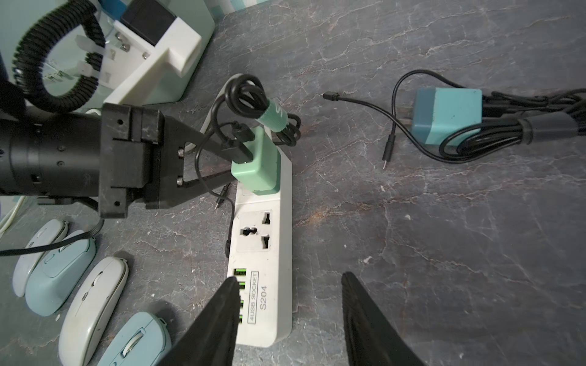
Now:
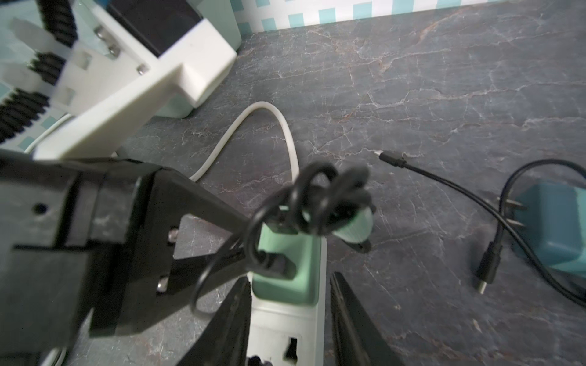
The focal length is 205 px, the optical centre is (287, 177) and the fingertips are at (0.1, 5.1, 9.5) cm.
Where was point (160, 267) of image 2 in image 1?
[176, 170]
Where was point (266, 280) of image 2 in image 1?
[241, 173]
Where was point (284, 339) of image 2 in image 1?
[262, 214]
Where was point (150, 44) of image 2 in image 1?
[148, 38]
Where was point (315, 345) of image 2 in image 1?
[279, 212]
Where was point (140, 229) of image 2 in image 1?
[162, 147]
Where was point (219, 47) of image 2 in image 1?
[189, 34]
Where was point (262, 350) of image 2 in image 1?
[249, 223]
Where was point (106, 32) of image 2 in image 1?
[121, 35]
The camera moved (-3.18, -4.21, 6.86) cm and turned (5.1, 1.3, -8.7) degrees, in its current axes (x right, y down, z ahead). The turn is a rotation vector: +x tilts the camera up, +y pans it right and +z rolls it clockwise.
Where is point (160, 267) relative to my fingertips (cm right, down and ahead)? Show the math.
Same point in image 1: (176, 170)
Lens distortion: small
Corrected for the turn = (176, 170) rotated by (-5.1, -1.3, 8.7) degrees = (171, 171)
Disparity in y = 171 − 267 = -96 px
Pixels from centre = 171 − 177 = -6 px
Depth = (focal length × move down − pixels from centre × move ahead) ÷ disparity = (205 × (-4.21) − (-6) × 6.86) ÷ (-96) = (-863.05 − (-41.16)) ÷ (-96) = -821.89 ÷ (-96) = 8.6 cm
Right of the camera ≈ -5.3 cm
Down from the camera ≈ 3.5 cm
Offset = (right, down, depth) − fingertips = (-5.3, 3.5, 8.6) − (0.1, 5.1, 9.5) = (-5.4, -1.6, -0.9) cm
Between the fingers? no
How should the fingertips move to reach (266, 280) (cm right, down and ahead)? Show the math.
Same point in image 1: (241, 173)
Lens distortion: small
Corrected for the turn = (241, 173) rotated by (-5.1, -1.3, 8.7) degrees = (236, 184)
Disparity in y = 184 − 280 = -96 px
Pixels from centre = 184 − 177 = 7 px
Depth = (focal length × move down − pixels from centre × move ahead) ÷ disparity = (205 × (-4.21) − 7 × 6.86) ÷ (-96) = (-863.05 − 48.02) ÷ (-96) = -911.07 ÷ (-96) = 9.5 cm
Right of the camera ≈ -1.0 cm
Down from the camera ≈ 4.5 cm
Offset = (right, down, depth) − fingertips = (-1.0, 4.5, 9.5) − (0.1, 5.1, 9.5) = (-1.1, -0.6, 0.0) cm
Between the fingers? yes
